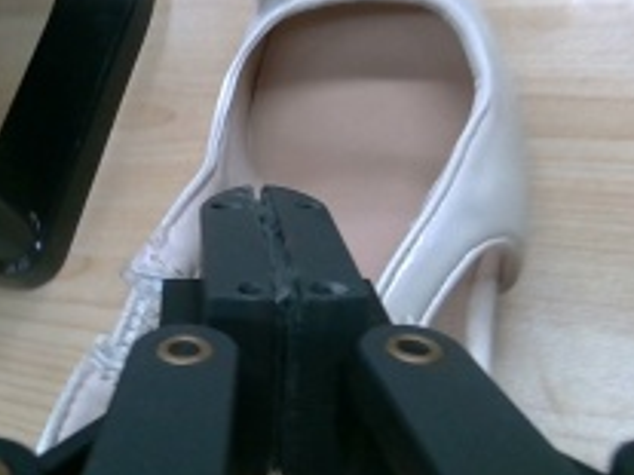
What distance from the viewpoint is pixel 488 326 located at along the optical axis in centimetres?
17.0

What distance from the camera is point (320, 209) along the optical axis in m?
0.120

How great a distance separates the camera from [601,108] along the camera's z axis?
0.196 m

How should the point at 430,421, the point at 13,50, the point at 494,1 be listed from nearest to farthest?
1. the point at 430,421
2. the point at 494,1
3. the point at 13,50

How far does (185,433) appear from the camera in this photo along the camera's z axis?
0.195 feet

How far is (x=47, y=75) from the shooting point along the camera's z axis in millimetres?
232

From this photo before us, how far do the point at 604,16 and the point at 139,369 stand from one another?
19.1 cm

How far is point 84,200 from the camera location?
0.217 metres

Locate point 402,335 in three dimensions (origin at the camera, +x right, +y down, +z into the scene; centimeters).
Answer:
(0.9, 1.1, 8.0)

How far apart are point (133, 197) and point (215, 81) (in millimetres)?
51

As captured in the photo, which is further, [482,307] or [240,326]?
[482,307]

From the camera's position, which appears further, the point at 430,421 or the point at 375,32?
the point at 375,32

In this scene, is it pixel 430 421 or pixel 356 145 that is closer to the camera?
pixel 430 421

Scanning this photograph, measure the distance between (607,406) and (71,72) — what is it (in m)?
0.194

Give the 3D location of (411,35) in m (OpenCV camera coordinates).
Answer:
(0.024, -0.052, 0.176)

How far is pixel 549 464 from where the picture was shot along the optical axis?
0.196ft

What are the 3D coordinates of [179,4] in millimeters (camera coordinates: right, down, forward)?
(-54, -91, 251)

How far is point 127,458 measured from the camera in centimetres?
5.5

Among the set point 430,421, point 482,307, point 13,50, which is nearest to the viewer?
point 430,421

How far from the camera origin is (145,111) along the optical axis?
9.09 inches

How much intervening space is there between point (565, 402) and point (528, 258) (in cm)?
3.6

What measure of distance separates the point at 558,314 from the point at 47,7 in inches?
8.99

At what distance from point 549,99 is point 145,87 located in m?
0.133
